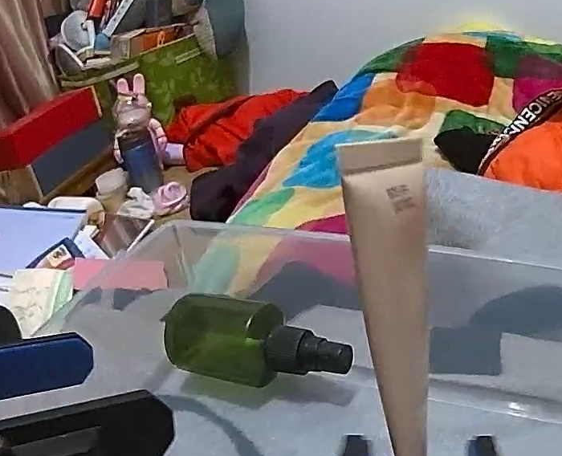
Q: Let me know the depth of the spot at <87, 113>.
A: about 1.21 meters
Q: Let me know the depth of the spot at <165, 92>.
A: about 1.64 meters
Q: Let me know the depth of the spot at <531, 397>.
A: about 0.20 meters
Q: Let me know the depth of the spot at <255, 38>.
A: about 1.86 meters
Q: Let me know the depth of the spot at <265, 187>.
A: about 0.67 meters
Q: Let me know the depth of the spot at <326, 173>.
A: about 0.64 meters
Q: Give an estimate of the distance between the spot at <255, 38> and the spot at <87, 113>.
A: about 0.87 meters
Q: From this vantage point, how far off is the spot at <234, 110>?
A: about 1.26 meters
